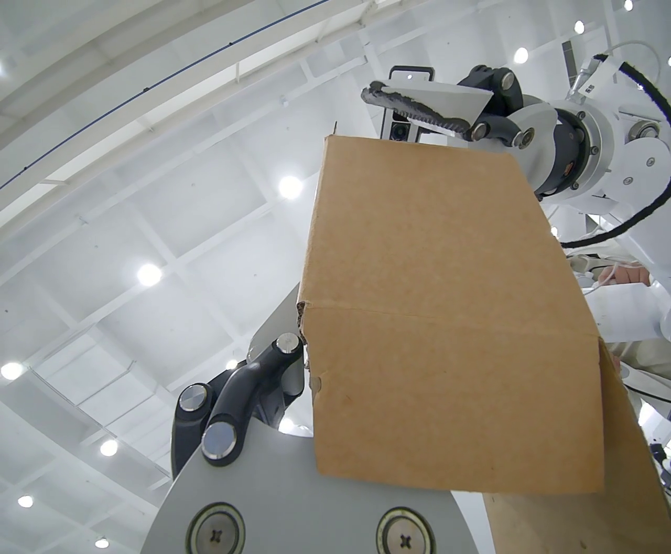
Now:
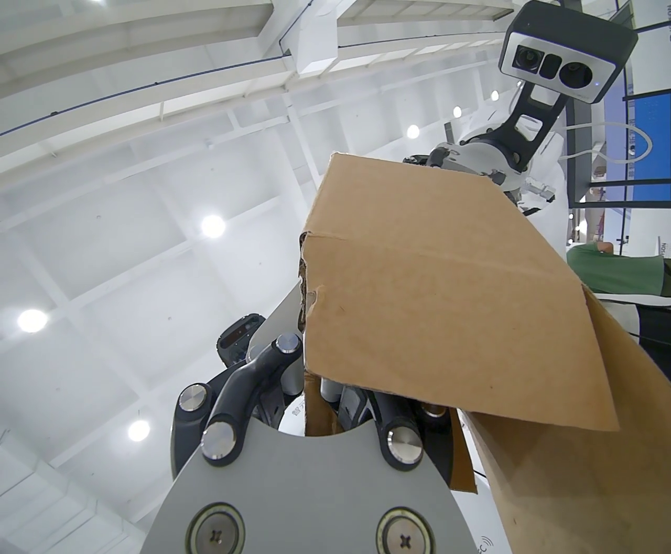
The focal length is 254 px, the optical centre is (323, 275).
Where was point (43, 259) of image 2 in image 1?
[155, 221]
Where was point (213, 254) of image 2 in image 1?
[292, 214]
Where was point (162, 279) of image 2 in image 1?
[250, 238]
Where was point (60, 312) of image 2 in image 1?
[170, 269]
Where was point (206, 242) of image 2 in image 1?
[284, 203]
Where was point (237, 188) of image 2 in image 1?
[312, 145]
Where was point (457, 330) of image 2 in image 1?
moved
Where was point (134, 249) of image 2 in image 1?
[225, 211]
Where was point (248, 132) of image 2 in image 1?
[320, 83]
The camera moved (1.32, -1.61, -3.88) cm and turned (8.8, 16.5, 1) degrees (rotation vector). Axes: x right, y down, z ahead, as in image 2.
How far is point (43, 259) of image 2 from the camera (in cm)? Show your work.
Match in image 1: (155, 221)
Lens distortion: too large to triangulate
Depth: about 251.0 cm
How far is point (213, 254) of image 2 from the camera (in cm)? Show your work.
Match in image 1: (292, 214)
Lens distortion: small
Without the rotation = (292, 214) rotated by (-8.8, -16.5, -1) degrees = (214, 252)
Disparity in y = 252 - 254 = -2 px, too small to triangulate
Depth: about 308.7 cm
